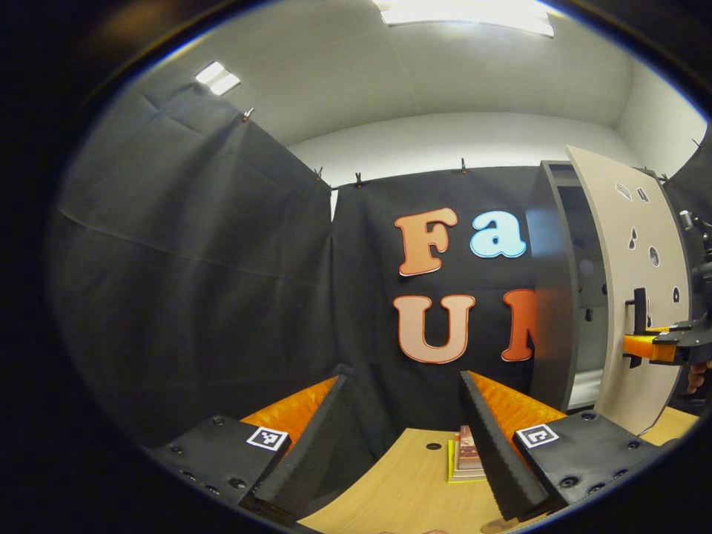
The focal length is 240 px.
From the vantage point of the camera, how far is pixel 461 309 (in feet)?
2.56

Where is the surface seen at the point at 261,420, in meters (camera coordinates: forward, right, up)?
(0.084, -0.050, -0.081)

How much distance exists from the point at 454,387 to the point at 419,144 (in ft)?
6.39

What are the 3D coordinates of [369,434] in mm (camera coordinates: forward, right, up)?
(819, 14, -852)

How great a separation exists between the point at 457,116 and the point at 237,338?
242.0 cm

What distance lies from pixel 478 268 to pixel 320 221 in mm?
712

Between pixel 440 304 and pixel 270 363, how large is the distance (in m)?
0.65

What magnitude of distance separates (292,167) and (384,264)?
0.62m

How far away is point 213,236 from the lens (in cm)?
58.5

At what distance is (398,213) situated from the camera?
102.7 cm

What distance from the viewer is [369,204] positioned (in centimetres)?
110.6

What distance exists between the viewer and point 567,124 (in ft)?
3.65

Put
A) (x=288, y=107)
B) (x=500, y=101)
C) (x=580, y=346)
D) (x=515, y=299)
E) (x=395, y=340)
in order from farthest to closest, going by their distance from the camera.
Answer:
(x=288, y=107) > (x=500, y=101) > (x=395, y=340) > (x=515, y=299) > (x=580, y=346)

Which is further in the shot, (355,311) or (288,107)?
(288,107)

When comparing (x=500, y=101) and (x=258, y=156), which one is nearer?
(x=258, y=156)

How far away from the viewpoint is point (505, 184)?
0.84 metres

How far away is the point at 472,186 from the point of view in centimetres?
90.5

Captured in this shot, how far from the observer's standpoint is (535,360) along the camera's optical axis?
53.4 centimetres

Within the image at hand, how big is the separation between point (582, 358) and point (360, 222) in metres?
1.09

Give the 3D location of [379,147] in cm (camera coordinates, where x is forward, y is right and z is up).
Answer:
(182.3, 15.6, 118.6)

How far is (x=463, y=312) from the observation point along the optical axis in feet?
2.54

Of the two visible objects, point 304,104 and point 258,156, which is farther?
point 304,104

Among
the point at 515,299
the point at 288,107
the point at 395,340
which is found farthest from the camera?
the point at 288,107
